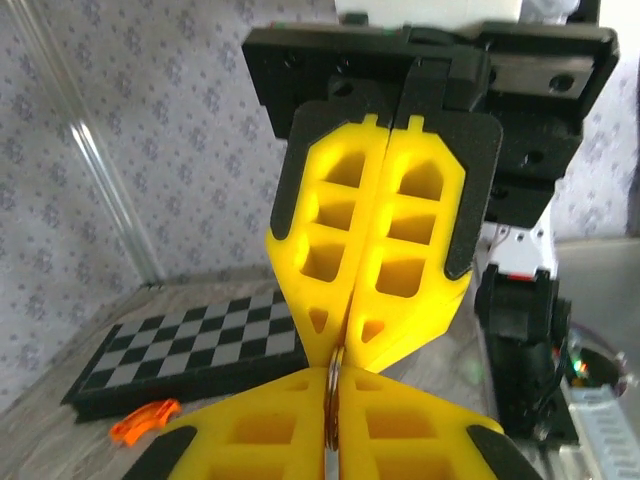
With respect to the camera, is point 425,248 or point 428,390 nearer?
point 425,248

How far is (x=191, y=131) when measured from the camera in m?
0.776

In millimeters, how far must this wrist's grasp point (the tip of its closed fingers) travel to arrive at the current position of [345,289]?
24

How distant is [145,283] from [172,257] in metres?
0.100

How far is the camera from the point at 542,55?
0.106 m

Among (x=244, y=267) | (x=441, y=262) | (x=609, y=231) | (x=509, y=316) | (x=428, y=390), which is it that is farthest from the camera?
(x=244, y=267)

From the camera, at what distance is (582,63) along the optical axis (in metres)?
0.103

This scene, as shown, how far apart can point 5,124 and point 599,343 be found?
38.73 inches

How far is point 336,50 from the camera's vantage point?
0.107m

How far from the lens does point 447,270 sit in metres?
0.088

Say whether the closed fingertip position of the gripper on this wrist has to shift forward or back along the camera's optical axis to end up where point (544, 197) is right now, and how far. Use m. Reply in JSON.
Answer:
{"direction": "forward", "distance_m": 0.037}

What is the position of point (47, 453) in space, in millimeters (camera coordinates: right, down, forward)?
(-373, 286, 522)

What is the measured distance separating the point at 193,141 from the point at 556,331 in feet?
2.289

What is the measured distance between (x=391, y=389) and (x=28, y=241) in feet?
2.740

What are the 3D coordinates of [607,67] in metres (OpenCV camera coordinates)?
(0.074, -0.045, 0.101)

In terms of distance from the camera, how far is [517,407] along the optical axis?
1.374ft

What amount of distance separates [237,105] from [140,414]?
53.6 cm

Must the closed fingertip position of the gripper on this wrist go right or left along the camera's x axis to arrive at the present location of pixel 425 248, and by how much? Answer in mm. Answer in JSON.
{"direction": "right", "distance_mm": 22}

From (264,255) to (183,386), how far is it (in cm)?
38.7

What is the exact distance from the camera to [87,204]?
0.827 metres

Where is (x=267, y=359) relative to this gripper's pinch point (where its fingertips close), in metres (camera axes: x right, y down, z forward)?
(-0.079, 0.126, 0.438)

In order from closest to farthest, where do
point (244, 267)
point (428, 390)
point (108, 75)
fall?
point (428, 390) < point (108, 75) < point (244, 267)

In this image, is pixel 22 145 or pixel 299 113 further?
pixel 22 145

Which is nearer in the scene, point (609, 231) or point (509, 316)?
point (509, 316)

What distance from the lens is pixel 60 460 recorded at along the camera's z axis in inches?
19.93

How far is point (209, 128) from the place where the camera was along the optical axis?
764 millimetres

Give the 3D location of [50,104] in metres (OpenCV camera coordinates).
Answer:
(-0.543, -0.270, 0.767)
